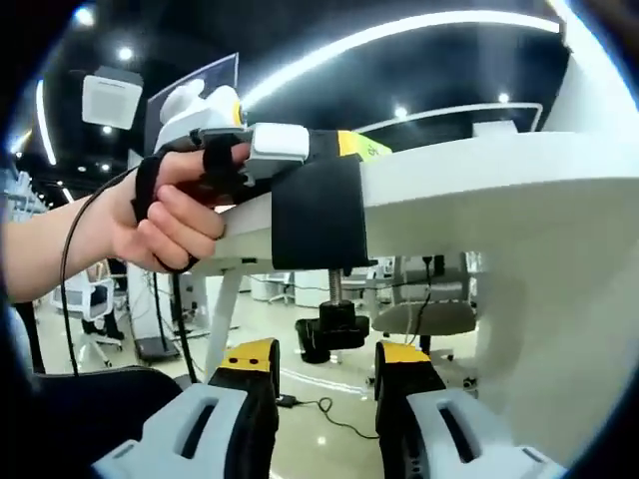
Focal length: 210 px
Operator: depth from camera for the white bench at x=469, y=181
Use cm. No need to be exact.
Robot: 7 centimeters
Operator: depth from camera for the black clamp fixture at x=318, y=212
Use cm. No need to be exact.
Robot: 10 centimeters
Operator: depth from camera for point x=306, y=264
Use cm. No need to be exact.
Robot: 10 centimeters
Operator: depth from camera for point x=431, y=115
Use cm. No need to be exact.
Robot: 257 centimeters
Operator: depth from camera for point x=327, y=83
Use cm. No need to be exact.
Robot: 220 centimeters
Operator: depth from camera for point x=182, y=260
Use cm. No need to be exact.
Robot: 12 centimeters
